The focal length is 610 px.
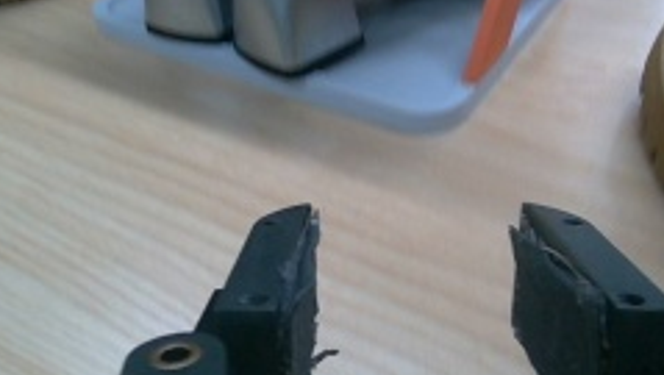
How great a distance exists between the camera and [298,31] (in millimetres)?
279

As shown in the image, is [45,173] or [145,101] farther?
[145,101]

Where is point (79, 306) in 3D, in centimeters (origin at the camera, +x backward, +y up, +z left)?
(-21.8, -4.3, 9.0)

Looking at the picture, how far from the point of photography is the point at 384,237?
227mm

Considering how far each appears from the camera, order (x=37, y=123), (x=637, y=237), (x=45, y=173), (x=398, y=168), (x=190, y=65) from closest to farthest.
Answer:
(x=637, y=237) < (x=398, y=168) < (x=45, y=173) < (x=37, y=123) < (x=190, y=65)

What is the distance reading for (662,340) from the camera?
0.226 ft

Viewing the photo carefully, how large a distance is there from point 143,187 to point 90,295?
0.187ft

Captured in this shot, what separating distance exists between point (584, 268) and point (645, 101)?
197 mm

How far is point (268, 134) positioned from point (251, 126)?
11mm

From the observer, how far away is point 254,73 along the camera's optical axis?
307 mm

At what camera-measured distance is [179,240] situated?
238mm

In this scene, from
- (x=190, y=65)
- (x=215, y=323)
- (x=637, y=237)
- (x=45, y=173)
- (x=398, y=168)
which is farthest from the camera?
(x=190, y=65)

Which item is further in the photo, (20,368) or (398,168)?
(398,168)

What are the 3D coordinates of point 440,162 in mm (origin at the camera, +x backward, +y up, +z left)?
(-256, 10, -46)

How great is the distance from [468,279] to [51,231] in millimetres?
166

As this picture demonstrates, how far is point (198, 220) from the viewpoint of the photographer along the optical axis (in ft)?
0.802

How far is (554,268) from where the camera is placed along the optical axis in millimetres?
85

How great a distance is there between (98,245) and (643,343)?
21.3 centimetres

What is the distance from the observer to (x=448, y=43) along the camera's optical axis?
1.008 ft

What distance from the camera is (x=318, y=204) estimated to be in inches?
9.63

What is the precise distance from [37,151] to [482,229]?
0.206 m

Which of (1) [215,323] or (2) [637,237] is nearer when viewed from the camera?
(1) [215,323]

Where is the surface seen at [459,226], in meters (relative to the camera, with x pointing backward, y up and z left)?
(-0.228, -0.015, -0.049)
